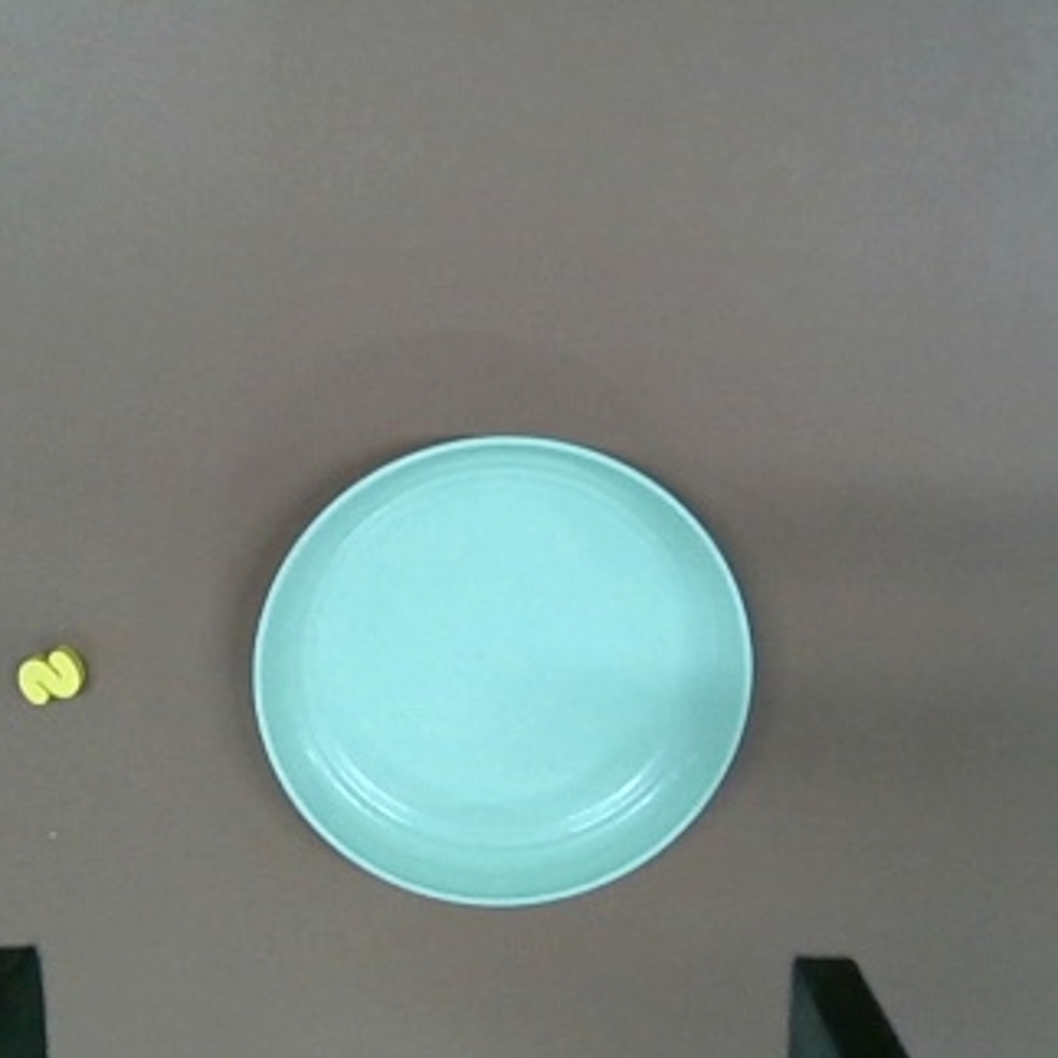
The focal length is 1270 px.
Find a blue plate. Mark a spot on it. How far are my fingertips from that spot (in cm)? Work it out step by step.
Where the fingertips would meet: at (429, 984), depth ≈ 16.4 cm
Blue plate: at (499, 633), depth ≈ 52.3 cm
Forward = object depth - fingertip depth = 52.3 - 16.4 = 35.9 cm
Right of the fingertips ≈ 0.5 cm
Down from the fingertips ≈ -1.4 cm
Distance = √(forward² + right² + down²) = √(35.9² + 0.5² + (-1.4)²) = 35.9 cm
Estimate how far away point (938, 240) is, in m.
0.493
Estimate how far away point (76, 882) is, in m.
0.548
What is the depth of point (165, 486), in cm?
50.5
